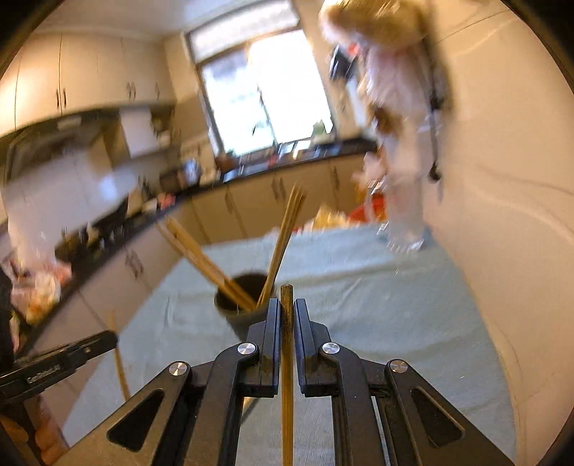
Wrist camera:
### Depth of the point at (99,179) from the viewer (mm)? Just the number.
1248

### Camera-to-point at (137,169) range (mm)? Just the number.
1671

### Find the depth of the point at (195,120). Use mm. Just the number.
1800

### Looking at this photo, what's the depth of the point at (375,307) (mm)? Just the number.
314

